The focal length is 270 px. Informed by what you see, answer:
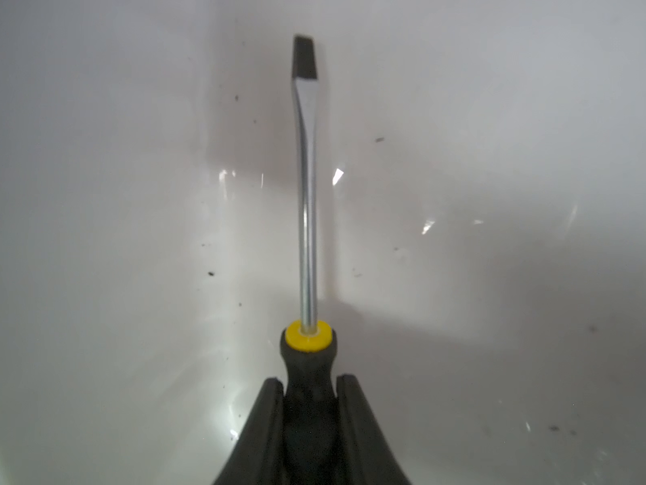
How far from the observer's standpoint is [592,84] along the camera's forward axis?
0.255 feet

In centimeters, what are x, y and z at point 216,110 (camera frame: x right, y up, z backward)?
(-3.3, 3.8, -8.1)

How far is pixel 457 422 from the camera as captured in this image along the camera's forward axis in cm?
11.2

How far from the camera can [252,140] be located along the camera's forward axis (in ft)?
0.277

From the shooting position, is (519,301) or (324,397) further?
(519,301)

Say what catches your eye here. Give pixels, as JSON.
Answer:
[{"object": "flat-blade screwdriver", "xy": [309, 211]}, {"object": "box", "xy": [93, 211]}]

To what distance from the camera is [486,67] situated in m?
0.080

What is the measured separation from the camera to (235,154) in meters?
0.085

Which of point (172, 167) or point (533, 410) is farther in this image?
point (533, 410)

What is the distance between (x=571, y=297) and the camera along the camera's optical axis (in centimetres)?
9.6

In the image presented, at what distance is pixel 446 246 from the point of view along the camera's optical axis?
96mm

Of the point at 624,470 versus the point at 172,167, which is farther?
the point at 624,470

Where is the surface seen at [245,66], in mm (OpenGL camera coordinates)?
(-23, 49, -79)

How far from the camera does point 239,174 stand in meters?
0.087

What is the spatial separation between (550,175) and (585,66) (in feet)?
0.089

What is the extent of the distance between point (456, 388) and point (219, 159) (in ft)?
0.384

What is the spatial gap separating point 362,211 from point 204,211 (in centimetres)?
5.4
